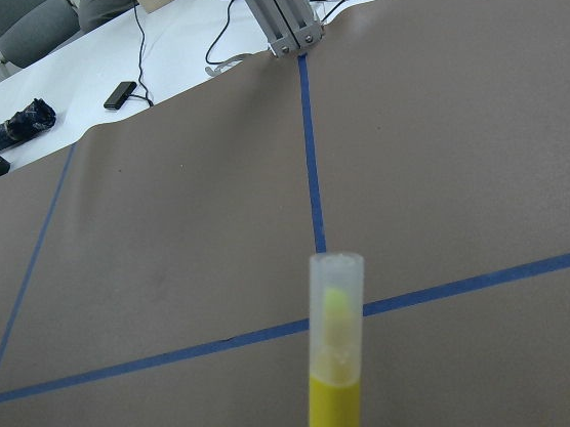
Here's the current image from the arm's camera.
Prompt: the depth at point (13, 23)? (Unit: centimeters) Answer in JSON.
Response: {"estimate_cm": 216.8}

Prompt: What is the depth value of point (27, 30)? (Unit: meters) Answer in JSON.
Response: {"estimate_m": 2.162}

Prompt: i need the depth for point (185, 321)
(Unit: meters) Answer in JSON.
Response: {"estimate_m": 0.443}

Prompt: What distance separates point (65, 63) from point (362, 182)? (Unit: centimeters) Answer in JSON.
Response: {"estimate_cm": 113.8}

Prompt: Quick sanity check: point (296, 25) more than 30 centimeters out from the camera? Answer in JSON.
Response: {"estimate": true}

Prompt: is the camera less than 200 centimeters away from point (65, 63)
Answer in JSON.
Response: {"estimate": true}

